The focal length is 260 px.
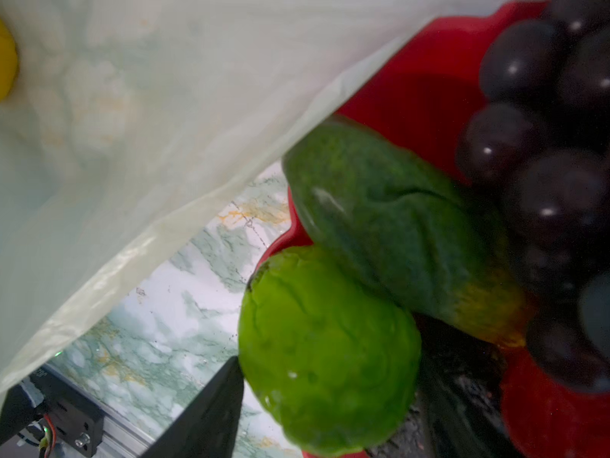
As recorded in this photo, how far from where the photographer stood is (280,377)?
0.08m

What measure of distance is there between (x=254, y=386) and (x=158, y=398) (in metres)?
0.24

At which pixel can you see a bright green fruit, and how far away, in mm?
[330, 357], 74 mm

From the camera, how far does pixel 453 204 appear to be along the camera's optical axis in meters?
0.07

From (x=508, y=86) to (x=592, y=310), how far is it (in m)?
0.05

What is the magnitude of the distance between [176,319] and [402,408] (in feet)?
0.64

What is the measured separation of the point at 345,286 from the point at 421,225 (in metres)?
0.03

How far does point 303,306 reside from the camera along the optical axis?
7.8 centimetres

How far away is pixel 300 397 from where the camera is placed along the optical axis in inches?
2.91

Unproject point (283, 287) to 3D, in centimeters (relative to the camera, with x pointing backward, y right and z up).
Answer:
(-8.3, -0.6, -1.7)

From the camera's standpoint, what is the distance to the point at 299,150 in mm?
71

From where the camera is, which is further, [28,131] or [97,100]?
[28,131]

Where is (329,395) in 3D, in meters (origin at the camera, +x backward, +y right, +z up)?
(-0.073, 0.007, -0.044)

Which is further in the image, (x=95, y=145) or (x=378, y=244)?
(x=95, y=145)

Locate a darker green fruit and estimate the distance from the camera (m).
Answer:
(397, 230), 0.064 m

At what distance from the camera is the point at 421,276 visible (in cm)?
6.9

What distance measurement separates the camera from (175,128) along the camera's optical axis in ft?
0.56

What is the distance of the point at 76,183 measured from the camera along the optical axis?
0.22m
